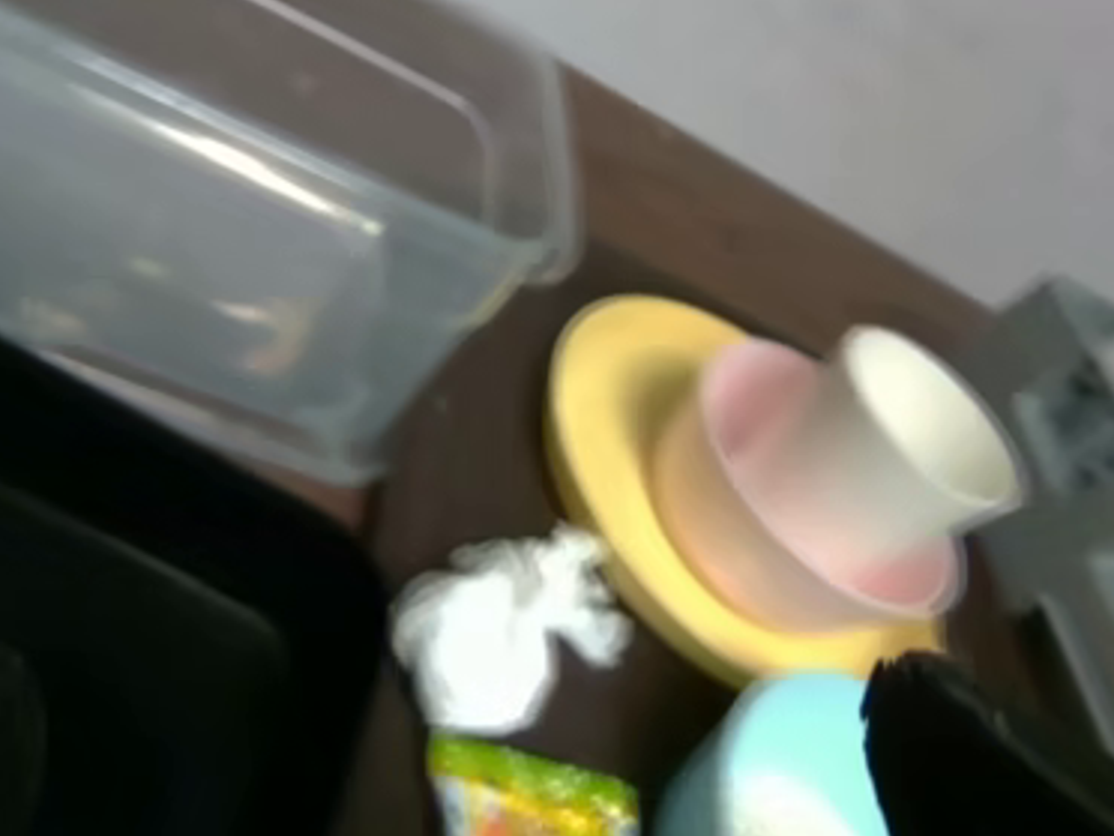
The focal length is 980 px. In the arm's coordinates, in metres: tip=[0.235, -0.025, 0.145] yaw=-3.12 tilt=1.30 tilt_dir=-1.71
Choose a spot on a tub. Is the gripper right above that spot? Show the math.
Tub: pixel (88, 175)
Going straight down, the gripper lands: below the picture
Gap right in the picture ≈ -0.057 m
Gap up in the picture ≈ 0.158 m
Picture right, in the arm's axes = (cos(yaw), sin(yaw)) = (cos(-3.12), sin(-3.12)) = (-1.000, -0.022)
Picture up, in the arm's axes = (-sin(yaw), cos(yaw)) = (0.022, -1.000)
Move = gap right * picture right + gap up * picture up = -0.057 * (-1.000, -0.022) + 0.158 * (0.022, -1.000) = (0.060, -0.157) m
Target = tip + move = (0.235, -0.025) + (0.060, -0.157) = (0.295, -0.182) m
Distance to move = sqrt(0.060^2 + (-0.157)^2) = 0.168 m
Lined up (within 0.02 m)? 0.168 >= 0.02, so no
